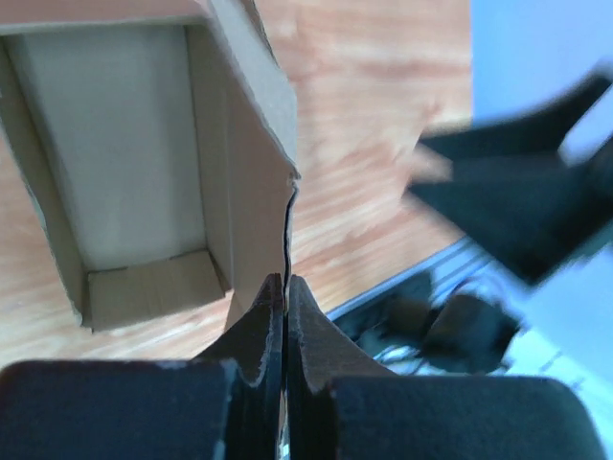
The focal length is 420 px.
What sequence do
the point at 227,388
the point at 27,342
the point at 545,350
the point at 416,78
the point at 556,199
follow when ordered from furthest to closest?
the point at 545,350 → the point at 416,78 → the point at 27,342 → the point at 556,199 → the point at 227,388

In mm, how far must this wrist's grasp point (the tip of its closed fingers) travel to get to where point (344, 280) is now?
350

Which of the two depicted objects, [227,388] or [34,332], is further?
[34,332]

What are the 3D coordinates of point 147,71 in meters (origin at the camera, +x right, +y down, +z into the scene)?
(-0.096, -0.095, 0.244)

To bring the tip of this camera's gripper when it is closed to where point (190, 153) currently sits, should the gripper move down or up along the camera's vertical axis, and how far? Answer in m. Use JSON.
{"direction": "up", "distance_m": 0.071}

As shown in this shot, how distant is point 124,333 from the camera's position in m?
0.31

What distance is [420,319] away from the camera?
0.49 m

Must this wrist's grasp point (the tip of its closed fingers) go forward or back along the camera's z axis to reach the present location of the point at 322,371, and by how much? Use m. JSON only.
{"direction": "back", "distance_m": 0.079}

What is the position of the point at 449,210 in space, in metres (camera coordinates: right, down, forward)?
(0.073, -0.010, 0.216)

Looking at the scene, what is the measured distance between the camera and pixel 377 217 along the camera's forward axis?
1.712 feet

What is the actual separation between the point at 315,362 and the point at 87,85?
0.23 m

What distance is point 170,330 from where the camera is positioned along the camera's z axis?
0.34 m

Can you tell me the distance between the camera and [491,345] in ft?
1.42

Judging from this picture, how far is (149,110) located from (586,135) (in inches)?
23.47

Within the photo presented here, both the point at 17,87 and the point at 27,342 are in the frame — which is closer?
the point at 17,87

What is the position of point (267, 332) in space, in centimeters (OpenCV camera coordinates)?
(-0.9, 2.3, 9.2)

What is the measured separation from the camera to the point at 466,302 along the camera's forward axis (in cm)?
46.2

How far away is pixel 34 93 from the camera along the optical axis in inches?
8.80

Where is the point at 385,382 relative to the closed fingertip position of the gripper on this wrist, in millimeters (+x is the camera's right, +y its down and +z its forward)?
(14, -7, -116)

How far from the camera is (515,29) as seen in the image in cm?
62.0

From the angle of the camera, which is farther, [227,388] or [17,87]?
[17,87]

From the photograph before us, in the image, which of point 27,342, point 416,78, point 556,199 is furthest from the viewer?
point 416,78

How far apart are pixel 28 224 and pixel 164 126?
109 mm

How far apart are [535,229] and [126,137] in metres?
0.24

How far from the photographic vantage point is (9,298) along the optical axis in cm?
25.6

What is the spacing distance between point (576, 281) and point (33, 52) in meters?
0.74

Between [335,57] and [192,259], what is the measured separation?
0.869ft
